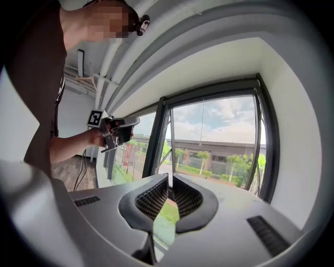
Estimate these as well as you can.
The camera sees the point at (196,129) at a depth of 650 millimetres.
Of the point at (159,187) and the point at (134,82), the one sitting further away is the point at (134,82).
Looking through the camera, the point at (186,73) is about 490 millimetres away.
